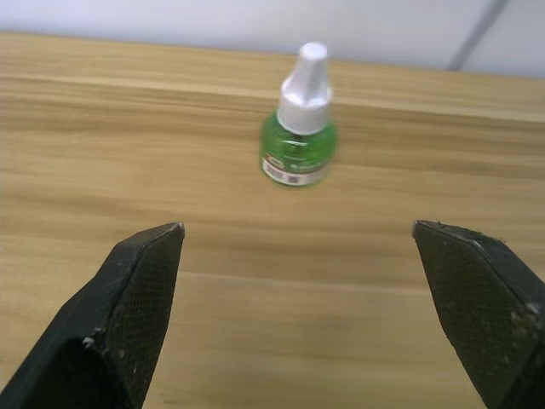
Question: The bottle at column 296, row 128 and the surface at column 143, row 298: distance? Tell me briefly.
Answer: 121 mm

Question: The surface at column 108, row 133 and the surface at column 249, row 185: distance? Tell me briefly.
Answer: 94 mm

Question: The surface at column 172, row 138 and the surface at column 289, row 117: distance? Tell me briefly.
Answer: 79 mm

Question: The surface at column 42, row 222 and the surface at column 238, row 185: distance? Tell me briefly.
Answer: 102 mm

